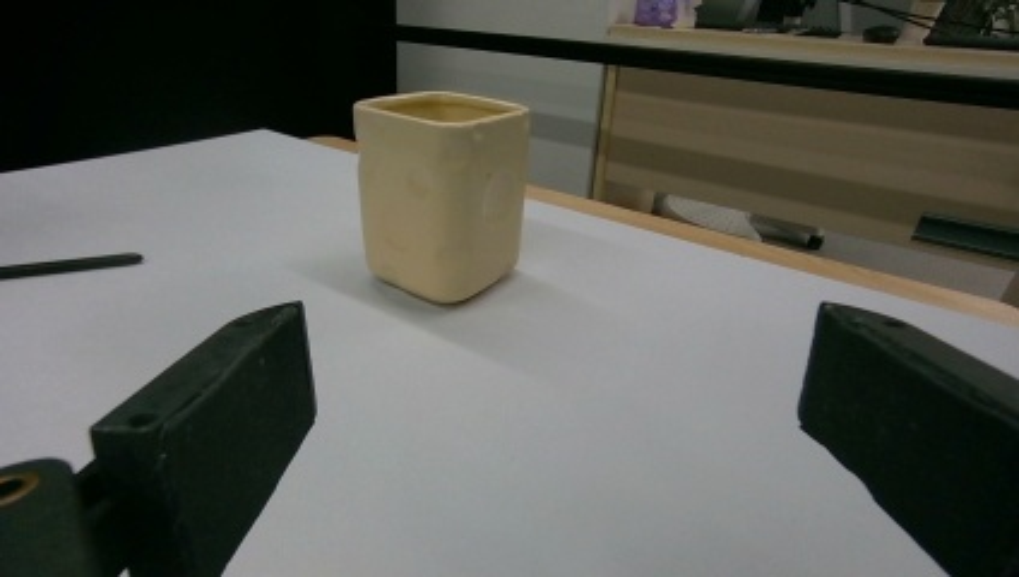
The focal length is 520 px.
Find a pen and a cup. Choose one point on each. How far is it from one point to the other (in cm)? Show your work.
Pen: pixel (70, 263), depth ≈ 33.0 cm
Cup: pixel (443, 193), depth ≈ 27.3 cm
Offset in the image plane ≈ 24.7 cm
Depth offset = 33.0 − 27.3 = 5.7 cm
Total distance = √(offset in the image plane² + depth offset²) = √(24.7² + 5.7²) = 25.3 cm
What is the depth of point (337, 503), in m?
0.19
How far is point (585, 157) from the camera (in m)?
1.55
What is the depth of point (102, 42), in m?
1.07
